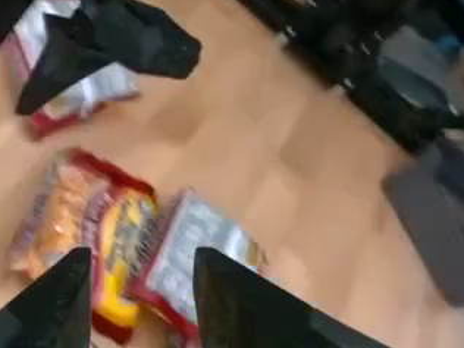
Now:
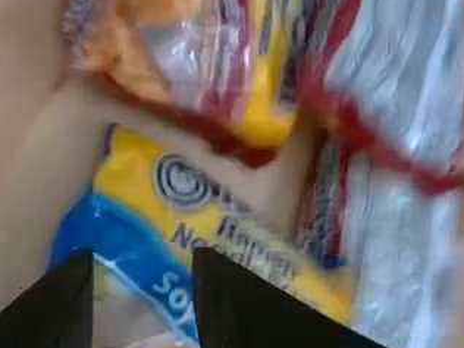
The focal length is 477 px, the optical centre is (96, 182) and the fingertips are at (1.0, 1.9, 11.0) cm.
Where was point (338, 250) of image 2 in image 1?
out of view
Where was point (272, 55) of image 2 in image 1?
[116, 273]
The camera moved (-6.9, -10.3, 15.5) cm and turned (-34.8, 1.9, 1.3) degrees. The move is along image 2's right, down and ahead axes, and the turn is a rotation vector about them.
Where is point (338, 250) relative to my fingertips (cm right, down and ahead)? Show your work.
Match in image 1: out of view, so can't triangulate
Depth by eye ≈ 23.3 cm
Right of the camera = (x - centre x) * depth / focal length = (338 - 96) * 23.3 / 477 = 11.8 cm
Down from the camera = (y - centre y) * depth / focal length = (250 - 182) * 23.3 / 477 = 3.3 cm
From the fingertips = (right, down, depth) - fingertips = (11.8, 3.3, 23.3) - (1.0, 1.9, 11.0) = (10.8, 1.4, 12.3) cm
Between the fingers? no
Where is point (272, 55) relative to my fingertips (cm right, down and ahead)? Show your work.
Match in image 1: (116, 273)
Lens distortion: small
Without the rotation = (116, 273) rotated by (34.8, -1.9, -1.3) degrees = (99, -31)
Shift in x = 99 - 272 = -173 px
Pixels from centre = 99 - 96 = 3 px
Depth = (focal length * move right - pixels from centre * move ahead) / shift = (477 * (-6.9) - 3 * 15.5) / (-173) = (-3291.3 - 46.5) / (-173) = -3337.8 / (-173) = 19.3 cm
Right of the camera = (x - centre x) * depth / focal length = (272 - 96) * 19.3 / 477 = 7.1 cm
Down from the camera = (y - centre y) * depth / focal length = (55 - 182) * 19.3 / 477 = -5.1 cm
From the fingertips = (right, down, depth) - fingertips = (7.1, -5.1, 19.3) - (1.0, 1.9, 11.0) = (6.1, -7.0, 8.3) cm
Between the fingers? no
